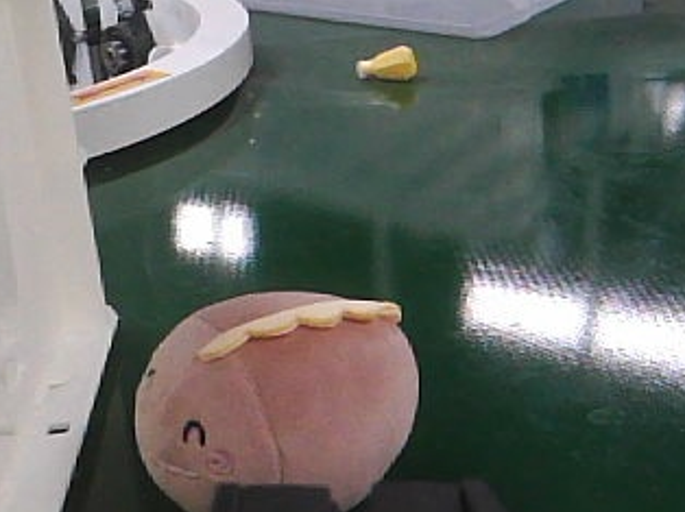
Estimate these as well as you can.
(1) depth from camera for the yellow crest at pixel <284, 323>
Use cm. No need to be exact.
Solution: From the lens, the yellow crest at pixel <284, 323> is about 33 cm away.
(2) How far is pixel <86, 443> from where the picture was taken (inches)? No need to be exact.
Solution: In this image, the depth of pixel <86, 443> is roughly 16 in.
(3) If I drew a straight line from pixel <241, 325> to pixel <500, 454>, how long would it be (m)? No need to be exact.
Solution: Measured point to point, pixel <241, 325> and pixel <500, 454> are 0.12 m apart.
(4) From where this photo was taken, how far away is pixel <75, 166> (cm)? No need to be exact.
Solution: Relative to the camera, pixel <75, 166> sits at a depth of 44 cm.
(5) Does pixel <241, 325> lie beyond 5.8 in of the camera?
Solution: yes
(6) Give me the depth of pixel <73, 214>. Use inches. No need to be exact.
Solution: The depth of pixel <73, 214> is 17 in.
